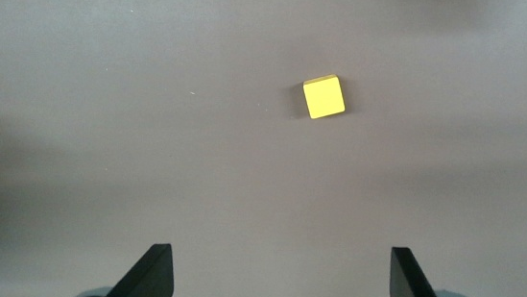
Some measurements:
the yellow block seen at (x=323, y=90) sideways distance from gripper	33 millimetres right
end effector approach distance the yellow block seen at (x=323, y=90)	359 millimetres
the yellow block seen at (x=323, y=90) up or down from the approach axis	up
